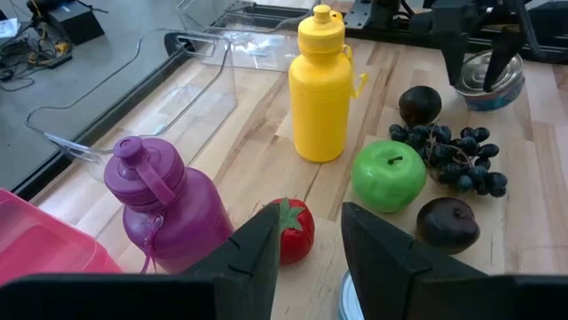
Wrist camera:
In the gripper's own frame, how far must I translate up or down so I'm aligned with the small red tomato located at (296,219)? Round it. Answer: down 9 centimetres
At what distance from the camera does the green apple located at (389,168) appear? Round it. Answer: about 30 centimetres
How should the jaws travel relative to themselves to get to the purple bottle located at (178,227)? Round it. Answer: left 8 centimetres, down 5 centimetres, forward 7 centimetres
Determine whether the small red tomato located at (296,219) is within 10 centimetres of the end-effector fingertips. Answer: nope
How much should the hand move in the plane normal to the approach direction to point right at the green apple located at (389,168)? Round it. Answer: right 10 centimetres, down 5 centimetres
